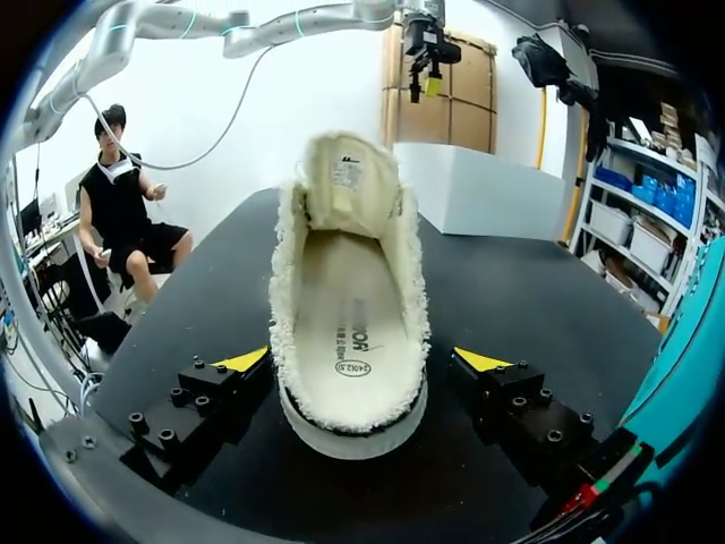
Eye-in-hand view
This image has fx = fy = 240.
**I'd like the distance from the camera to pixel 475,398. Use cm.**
around 7.5 cm

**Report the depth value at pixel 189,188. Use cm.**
around 131.1 cm

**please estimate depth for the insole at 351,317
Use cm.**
around 14.2 cm

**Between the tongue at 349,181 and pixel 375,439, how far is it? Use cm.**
around 17.5 cm

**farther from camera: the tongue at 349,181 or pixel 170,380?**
the tongue at 349,181

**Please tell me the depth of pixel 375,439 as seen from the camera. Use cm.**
around 7.5 cm

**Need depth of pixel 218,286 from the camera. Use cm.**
around 21.0 cm

